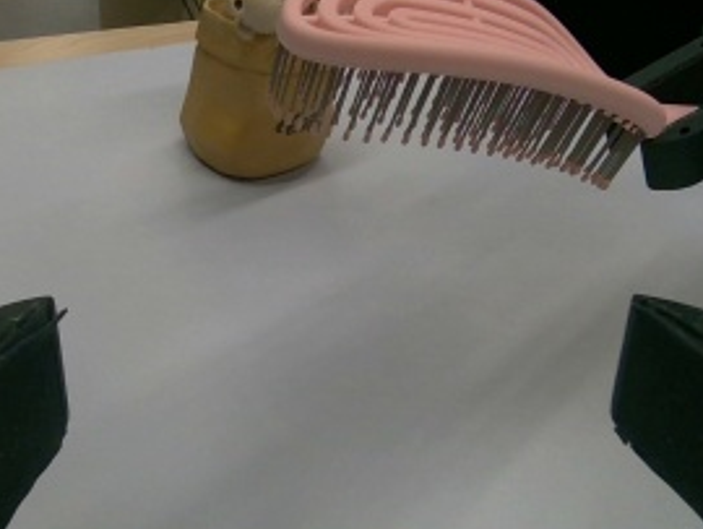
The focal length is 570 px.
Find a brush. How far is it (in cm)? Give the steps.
Pixel: (425, 56)
Edge pixels: (276, 33), (655, 100)
Apparent span = sqrt((655 - 276)**2 + (100 - 33)**2) = 385 px
True span ~ 10.4 cm
Depth = focal length * true span / apparent span = 570 * 10.4 / 385 = 15.4 cm
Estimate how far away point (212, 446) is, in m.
0.185
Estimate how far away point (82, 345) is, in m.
0.208
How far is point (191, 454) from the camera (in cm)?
18.2
